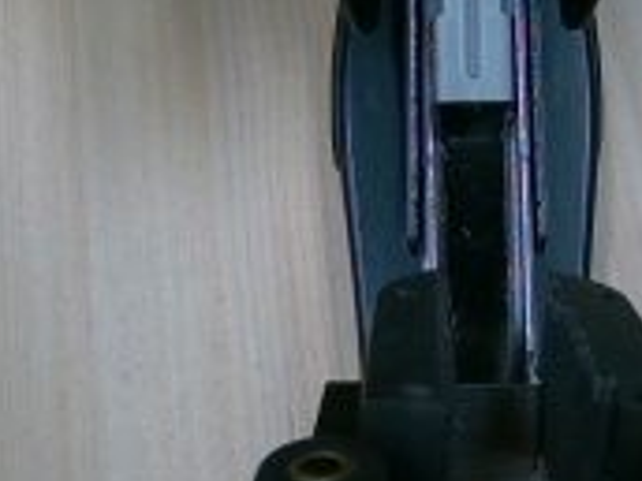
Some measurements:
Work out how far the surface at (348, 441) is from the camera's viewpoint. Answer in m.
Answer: I'd say 0.076 metres.
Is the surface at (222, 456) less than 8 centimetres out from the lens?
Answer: No
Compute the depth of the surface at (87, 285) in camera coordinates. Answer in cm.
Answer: Close to 17.6 centimetres.
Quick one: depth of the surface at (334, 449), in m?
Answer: It's roughly 0.074 metres from the lens.
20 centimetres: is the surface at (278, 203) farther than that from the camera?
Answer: No
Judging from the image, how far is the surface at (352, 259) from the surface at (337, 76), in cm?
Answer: roughly 3.7 centimetres
